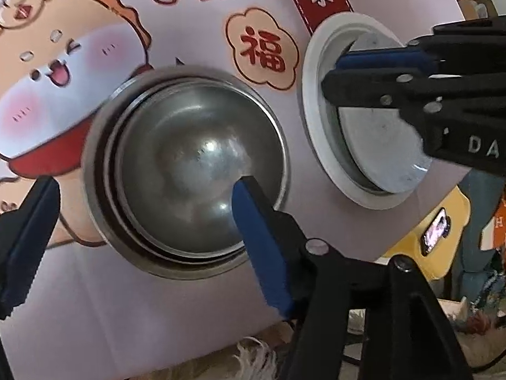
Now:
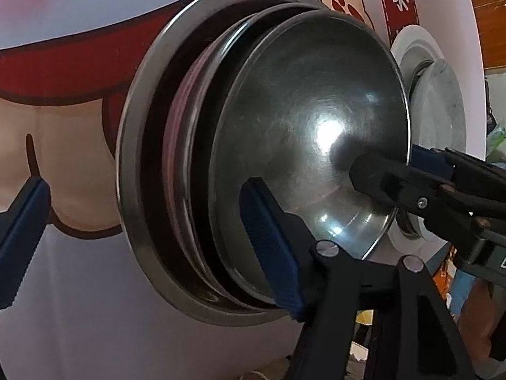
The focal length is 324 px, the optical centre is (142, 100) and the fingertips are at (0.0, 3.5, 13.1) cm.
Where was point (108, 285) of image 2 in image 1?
[120, 273]
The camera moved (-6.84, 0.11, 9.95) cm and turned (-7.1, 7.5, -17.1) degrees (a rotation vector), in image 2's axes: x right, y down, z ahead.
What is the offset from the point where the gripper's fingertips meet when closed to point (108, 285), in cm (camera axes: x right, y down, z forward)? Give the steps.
Match in image 1: (120, 273)
Lens distortion: large, but it has little effect on this depth
With the camera's turn undone = (120, 273) rotated by (7.1, -7.5, 17.1) degrees = (37, 209)
Disparity in y = 209 − 285 = -76 px
Pixels from centre = 209 − 100 = 109 px
Depth = (focal length × move down − pixels from centre × move ahead) ÷ disparity = (324 × 0.11 − 109 × 9.95) ÷ (-76) = (35.64 − 1084.55) ÷ (-76) = -1048.91 ÷ (-76) = 13.8 cm
Right of the camera ≈ -1.6 cm
Down from the camera ≈ 9.0 cm
Offset = (right, down, depth) − fingertips = (-1.6, 9.0, 13.8) − (0.0, 3.5, 13.1) = (-1.6, 5.5, 0.7) cm
Between the fingers? no
